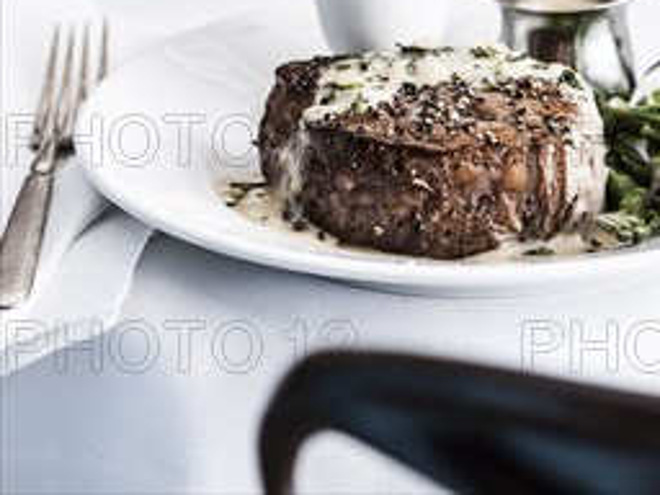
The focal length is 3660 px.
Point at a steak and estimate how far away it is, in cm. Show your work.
Location: (434, 148)
Opposite edges: (259, 140), (601, 158)
Size in the image = √((601 − 259)² + (158 − 140)²) = 342 px
True size ≈ 10.7 cm
Depth = focal length × true size / size in the image = 3660 × 10.7 / 342 = 114.5 cm
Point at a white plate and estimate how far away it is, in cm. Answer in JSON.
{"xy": [233, 76], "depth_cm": 126.3}
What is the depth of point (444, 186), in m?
1.125
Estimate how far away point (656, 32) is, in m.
1.313
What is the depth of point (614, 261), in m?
1.107
